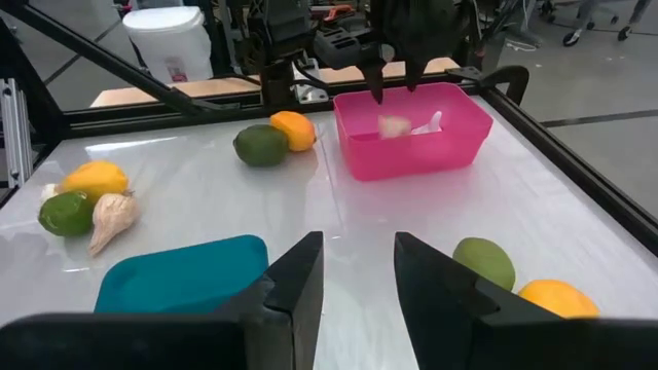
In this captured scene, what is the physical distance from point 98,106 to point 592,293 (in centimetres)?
76.2

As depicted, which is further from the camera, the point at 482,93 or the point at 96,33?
the point at 96,33

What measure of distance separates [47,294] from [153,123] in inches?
12.42

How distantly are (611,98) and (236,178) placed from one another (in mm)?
2792

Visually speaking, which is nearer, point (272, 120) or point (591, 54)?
point (272, 120)

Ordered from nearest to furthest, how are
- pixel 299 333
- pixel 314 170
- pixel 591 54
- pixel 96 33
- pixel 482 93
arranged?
pixel 299 333 → pixel 314 170 → pixel 482 93 → pixel 591 54 → pixel 96 33

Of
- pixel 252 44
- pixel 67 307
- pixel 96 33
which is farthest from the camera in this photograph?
pixel 96 33

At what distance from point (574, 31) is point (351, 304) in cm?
390.5

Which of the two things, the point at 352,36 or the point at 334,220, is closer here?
the point at 352,36

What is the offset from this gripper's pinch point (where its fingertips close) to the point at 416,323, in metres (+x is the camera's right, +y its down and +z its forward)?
(0.012, 0.017, -0.022)

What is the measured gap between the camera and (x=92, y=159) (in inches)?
19.61

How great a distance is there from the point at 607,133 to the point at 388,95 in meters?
2.151

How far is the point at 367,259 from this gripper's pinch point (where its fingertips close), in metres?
0.243

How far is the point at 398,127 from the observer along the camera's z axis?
1.497ft

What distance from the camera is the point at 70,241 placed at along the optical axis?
14.80 inches

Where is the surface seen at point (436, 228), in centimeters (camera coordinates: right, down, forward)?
(11.8, 4.6, 37.2)

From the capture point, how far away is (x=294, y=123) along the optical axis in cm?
46.0

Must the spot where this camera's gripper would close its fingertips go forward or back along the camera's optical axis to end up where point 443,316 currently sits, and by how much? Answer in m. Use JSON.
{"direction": "back", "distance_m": 0.037}

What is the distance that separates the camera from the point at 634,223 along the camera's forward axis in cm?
35.4

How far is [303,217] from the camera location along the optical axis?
39.3 cm

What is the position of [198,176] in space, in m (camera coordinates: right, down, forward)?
(-0.183, -0.015, 0.459)

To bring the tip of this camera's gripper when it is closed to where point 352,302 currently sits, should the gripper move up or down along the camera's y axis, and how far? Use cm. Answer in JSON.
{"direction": "down", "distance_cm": 8.9}

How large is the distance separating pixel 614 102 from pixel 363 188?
2649 mm

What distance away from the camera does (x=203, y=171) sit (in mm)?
466

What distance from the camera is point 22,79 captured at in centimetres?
47.7

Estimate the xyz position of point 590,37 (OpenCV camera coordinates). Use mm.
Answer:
(2464, -1422, 3129)

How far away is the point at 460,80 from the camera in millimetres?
627
